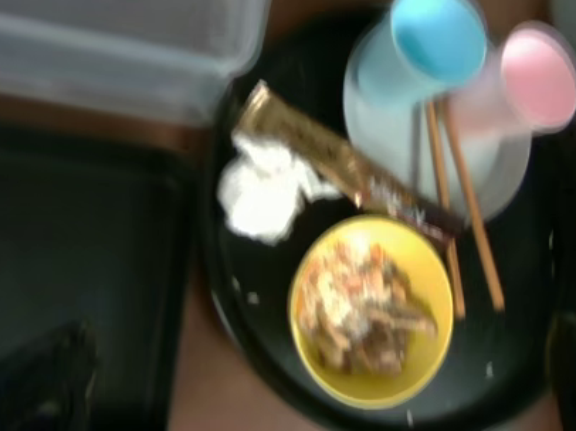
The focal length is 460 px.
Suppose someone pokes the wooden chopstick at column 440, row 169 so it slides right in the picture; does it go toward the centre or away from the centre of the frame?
away from the centre
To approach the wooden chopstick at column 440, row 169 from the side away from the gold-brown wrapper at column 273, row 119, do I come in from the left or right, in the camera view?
right
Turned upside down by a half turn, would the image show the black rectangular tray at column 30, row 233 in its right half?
yes
